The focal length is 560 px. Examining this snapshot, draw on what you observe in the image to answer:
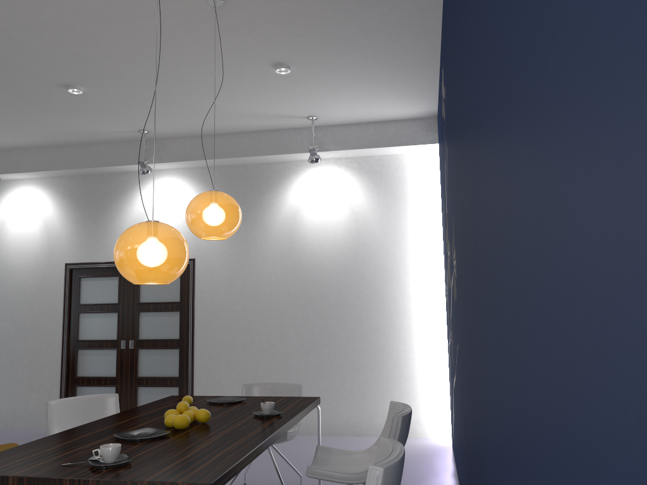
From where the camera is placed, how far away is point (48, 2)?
3815 millimetres

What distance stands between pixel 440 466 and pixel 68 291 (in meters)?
4.95

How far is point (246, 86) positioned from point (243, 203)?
1.85 meters

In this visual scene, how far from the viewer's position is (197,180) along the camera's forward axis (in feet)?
22.9

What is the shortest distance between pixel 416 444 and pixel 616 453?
5603 millimetres

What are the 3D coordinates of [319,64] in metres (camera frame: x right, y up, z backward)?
(-0.04, 1.54, -4.84)

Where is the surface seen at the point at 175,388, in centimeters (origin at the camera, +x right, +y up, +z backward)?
(-177, -176, -673)

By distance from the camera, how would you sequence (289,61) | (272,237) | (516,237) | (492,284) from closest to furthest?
(516,237) → (492,284) → (289,61) → (272,237)

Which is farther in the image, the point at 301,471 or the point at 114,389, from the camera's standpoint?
the point at 114,389

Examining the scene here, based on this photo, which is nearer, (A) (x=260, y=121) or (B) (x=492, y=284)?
(B) (x=492, y=284)

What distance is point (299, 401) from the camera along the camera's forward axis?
3748 millimetres

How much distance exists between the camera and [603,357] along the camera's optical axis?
2.03ft

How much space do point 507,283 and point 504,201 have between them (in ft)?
0.65

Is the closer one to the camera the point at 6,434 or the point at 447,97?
the point at 447,97

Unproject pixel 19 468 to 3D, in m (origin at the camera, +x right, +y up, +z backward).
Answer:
(-1.20, -0.89, -2.21)

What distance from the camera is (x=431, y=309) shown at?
6262mm

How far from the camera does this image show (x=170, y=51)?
14.9 ft

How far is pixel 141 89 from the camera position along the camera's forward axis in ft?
17.4

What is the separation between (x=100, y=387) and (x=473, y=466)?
5.48 m

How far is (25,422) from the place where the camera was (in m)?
6.99

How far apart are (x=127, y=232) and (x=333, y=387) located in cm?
419

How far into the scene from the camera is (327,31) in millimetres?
4268

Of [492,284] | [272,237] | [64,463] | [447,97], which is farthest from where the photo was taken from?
[272,237]
